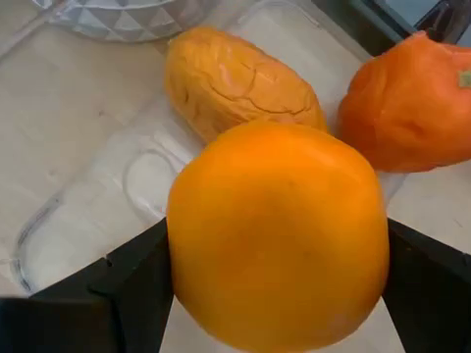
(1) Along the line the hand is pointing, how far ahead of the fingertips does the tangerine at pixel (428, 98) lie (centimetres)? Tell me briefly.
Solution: 3.8 cm in the pointing direction.
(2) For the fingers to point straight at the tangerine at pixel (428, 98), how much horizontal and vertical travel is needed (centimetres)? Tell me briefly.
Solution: 6.4 cm right and 3.9 cm up.
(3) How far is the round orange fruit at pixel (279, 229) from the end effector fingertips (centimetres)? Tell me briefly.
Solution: 2.7 cm in a straight line.
